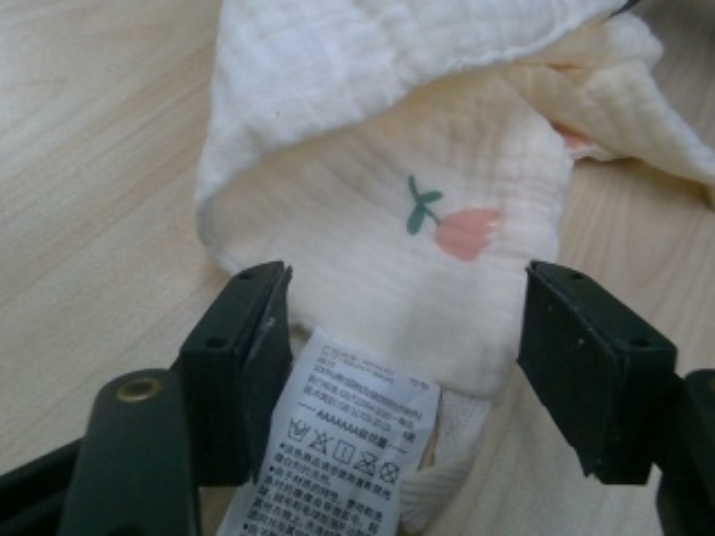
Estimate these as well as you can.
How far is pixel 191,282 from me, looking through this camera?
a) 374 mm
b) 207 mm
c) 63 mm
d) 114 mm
d
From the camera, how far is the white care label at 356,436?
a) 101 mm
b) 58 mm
a
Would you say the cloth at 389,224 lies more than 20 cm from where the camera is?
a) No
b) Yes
a
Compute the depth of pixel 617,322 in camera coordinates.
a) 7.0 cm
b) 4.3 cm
a
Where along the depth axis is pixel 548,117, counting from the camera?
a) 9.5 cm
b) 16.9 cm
b
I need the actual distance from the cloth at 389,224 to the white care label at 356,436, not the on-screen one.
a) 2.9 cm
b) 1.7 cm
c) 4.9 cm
c
